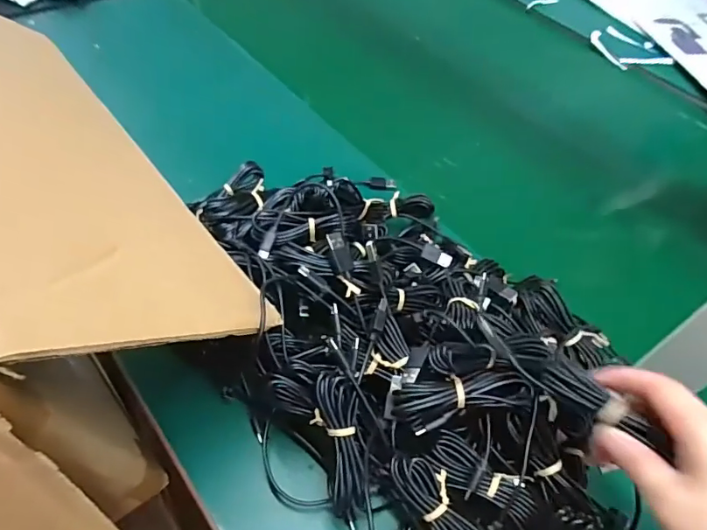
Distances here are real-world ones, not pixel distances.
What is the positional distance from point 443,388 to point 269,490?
0.492ft

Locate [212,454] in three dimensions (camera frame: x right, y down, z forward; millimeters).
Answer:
(-108, 145, 367)

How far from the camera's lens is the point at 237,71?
73.0 cm

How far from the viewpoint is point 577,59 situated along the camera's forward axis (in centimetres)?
84.9

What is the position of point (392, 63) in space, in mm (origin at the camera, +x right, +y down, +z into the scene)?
(63, -327, 843)

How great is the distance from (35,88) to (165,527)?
46.7 centimetres

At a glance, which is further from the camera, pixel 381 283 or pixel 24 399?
pixel 381 283

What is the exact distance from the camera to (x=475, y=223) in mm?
796

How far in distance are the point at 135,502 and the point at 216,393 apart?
0.102m

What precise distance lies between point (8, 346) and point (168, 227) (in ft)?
0.510

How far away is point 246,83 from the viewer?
714 mm

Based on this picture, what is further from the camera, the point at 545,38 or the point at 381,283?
the point at 545,38

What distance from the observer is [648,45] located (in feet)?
2.813

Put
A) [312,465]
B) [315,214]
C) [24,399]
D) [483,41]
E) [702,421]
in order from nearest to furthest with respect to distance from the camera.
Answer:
1. [24,399]
2. [702,421]
3. [312,465]
4. [315,214]
5. [483,41]

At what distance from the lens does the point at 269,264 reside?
381mm

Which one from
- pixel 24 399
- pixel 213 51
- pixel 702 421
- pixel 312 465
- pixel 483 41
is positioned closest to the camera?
pixel 24 399

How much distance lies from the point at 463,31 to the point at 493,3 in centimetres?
9.9

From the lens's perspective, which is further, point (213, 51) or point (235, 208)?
point (213, 51)

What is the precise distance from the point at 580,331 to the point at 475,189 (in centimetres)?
41.4

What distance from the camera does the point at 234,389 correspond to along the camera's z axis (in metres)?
0.388

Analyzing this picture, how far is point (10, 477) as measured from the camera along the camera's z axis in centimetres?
17.9

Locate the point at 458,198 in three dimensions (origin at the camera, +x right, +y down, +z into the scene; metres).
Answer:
(0.165, -0.102, 0.794)

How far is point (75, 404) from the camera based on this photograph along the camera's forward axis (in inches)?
11.91
